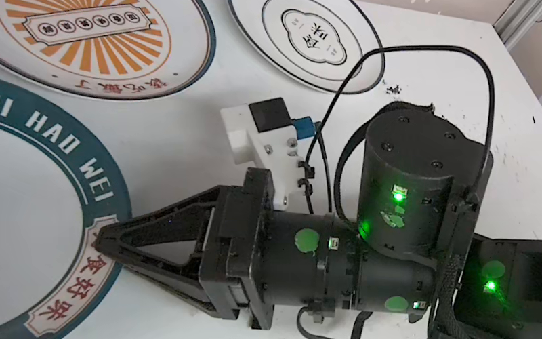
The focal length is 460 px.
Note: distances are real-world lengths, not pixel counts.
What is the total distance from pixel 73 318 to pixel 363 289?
162mm

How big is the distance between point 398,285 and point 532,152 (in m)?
0.474

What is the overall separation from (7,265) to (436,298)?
0.243m

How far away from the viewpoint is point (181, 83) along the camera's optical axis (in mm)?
423

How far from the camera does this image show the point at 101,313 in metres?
0.316

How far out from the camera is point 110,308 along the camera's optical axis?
319 mm

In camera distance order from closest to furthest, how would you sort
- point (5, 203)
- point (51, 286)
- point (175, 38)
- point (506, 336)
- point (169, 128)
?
1. point (506, 336)
2. point (51, 286)
3. point (5, 203)
4. point (169, 128)
5. point (175, 38)

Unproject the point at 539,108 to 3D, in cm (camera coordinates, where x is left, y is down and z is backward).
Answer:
(-44.2, -10.3, -68.9)

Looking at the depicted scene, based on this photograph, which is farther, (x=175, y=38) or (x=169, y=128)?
(x=175, y=38)

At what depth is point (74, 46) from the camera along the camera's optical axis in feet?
1.369

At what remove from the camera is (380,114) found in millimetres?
244

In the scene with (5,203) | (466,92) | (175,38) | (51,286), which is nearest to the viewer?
(51,286)

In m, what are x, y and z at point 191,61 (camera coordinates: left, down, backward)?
(0.059, -0.083, -0.442)

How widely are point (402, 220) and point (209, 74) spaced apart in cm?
27.8

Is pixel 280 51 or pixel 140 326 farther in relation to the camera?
pixel 280 51

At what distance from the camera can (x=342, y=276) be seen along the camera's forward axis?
270 mm

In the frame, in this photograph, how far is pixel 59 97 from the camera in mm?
393

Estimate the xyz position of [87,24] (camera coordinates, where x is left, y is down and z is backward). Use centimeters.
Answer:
(13.1, -10.2, -43.2)

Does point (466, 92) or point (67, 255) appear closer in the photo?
point (67, 255)

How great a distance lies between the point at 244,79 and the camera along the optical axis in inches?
18.58

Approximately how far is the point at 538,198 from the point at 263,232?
454 millimetres

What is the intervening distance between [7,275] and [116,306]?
5.5 centimetres

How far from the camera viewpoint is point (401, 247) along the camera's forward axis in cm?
23.7
